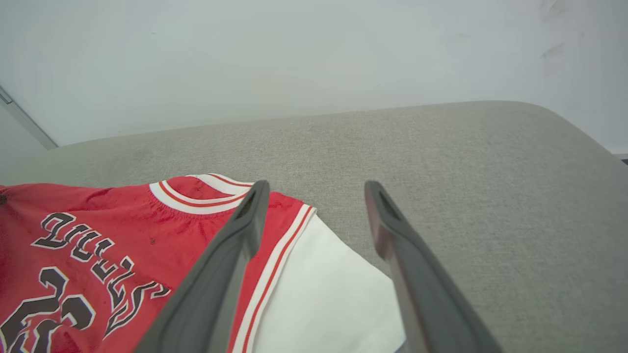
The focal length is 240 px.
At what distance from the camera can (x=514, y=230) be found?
8.38 inches

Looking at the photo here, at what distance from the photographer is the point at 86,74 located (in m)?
0.585

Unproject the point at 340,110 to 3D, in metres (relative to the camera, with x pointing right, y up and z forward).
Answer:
(0.070, 0.159, 0.598)

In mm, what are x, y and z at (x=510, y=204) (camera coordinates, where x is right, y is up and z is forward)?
(199, -30, 234)

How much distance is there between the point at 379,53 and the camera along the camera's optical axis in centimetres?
50.9

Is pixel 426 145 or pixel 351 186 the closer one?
pixel 351 186

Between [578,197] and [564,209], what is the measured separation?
0.028 m

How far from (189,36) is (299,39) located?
241 mm

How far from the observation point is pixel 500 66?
0.508 meters

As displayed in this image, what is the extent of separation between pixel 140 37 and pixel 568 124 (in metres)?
0.828

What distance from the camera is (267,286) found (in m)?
0.204

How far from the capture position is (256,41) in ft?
1.676

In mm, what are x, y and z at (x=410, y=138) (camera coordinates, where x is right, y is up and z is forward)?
(137, 49, 334)

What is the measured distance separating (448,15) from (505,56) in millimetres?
165

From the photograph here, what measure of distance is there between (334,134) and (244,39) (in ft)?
1.064

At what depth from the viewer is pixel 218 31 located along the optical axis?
50.2cm

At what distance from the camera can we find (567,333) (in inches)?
6.03

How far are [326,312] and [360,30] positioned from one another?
0.508m

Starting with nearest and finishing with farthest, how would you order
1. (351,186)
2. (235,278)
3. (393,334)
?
(235,278) → (393,334) → (351,186)

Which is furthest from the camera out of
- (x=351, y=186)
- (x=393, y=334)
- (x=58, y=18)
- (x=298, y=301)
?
(x=58, y=18)

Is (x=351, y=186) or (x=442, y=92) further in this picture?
(x=442, y=92)

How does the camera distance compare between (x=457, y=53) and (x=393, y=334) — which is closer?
(x=393, y=334)

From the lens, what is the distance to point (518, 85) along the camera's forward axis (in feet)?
1.751
